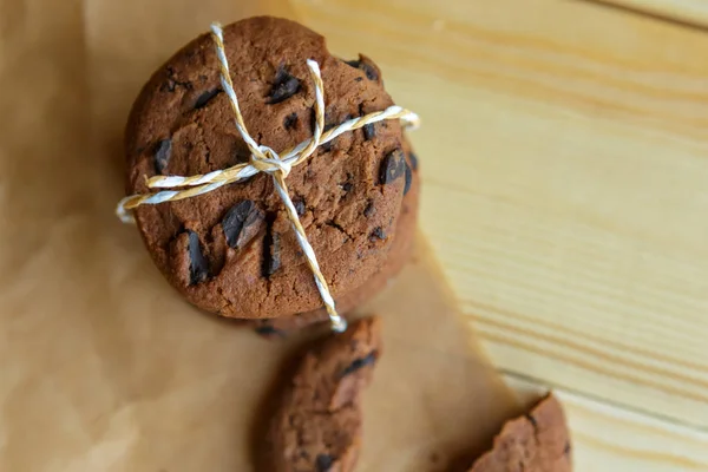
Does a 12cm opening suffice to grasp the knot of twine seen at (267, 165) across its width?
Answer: Yes.
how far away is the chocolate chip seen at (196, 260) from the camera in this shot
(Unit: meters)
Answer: 0.215m.
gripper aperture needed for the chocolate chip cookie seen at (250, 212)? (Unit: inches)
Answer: 2.5in.
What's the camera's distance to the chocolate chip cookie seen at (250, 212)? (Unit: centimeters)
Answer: 21.2cm.
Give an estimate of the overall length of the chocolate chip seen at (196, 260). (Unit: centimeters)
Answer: 1.1cm.
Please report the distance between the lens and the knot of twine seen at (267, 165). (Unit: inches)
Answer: 8.1in.
